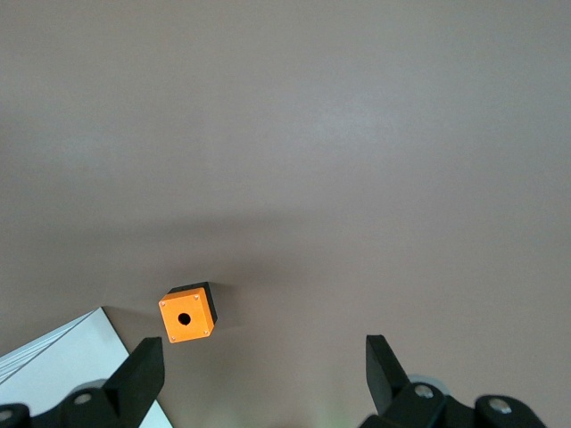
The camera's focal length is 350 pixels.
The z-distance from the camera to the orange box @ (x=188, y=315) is 59.0 centimeters.
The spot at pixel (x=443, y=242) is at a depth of 61.9 centimeters.
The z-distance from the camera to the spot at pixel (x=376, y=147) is 59.4 centimeters.
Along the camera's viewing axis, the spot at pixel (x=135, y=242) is 63.2 centimeters out.
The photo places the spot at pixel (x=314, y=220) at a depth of 61.8 centimeters.
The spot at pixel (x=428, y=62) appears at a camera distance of 56.8 centimeters.
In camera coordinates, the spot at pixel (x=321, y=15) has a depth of 56.0 centimeters.
